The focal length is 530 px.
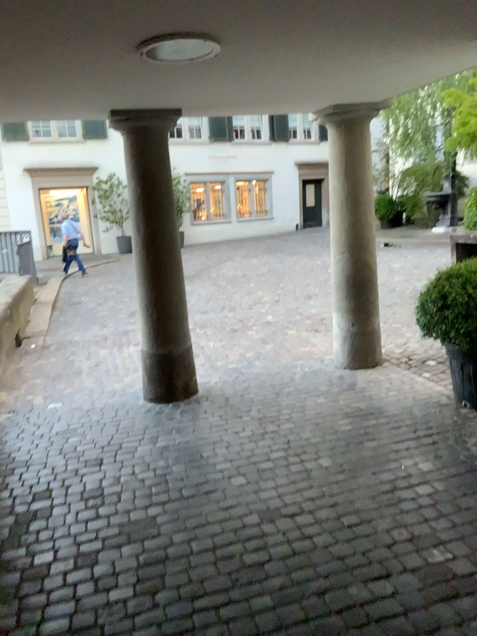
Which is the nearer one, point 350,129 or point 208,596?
point 208,596

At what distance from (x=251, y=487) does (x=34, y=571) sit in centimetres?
111

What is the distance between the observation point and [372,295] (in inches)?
180

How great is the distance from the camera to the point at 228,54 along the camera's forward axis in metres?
2.38

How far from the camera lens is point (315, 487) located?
9.08ft

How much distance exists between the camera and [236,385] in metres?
4.56

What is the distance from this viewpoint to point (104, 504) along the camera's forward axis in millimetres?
2773

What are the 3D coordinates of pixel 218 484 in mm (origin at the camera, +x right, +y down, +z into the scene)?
(-102, 946, 2883)

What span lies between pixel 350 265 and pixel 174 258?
1503mm

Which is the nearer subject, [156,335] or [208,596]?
[208,596]

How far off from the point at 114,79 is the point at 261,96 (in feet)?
3.27

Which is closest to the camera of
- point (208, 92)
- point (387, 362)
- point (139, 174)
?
point (208, 92)

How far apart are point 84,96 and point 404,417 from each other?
2.83m

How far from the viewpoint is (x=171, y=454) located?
3291 millimetres

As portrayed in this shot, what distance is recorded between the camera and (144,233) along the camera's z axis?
3.98m

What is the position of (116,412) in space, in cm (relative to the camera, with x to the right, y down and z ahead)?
(-94, 79, 412)

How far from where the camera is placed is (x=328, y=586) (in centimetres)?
202

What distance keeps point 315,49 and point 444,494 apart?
2.21 m

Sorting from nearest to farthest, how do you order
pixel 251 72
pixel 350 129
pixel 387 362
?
1. pixel 251 72
2. pixel 350 129
3. pixel 387 362

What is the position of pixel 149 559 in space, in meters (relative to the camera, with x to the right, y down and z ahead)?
(-0.38, 1.07, 2.28)

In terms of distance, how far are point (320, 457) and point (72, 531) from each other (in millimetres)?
1411

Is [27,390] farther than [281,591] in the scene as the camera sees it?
Yes

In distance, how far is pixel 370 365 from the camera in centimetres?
465
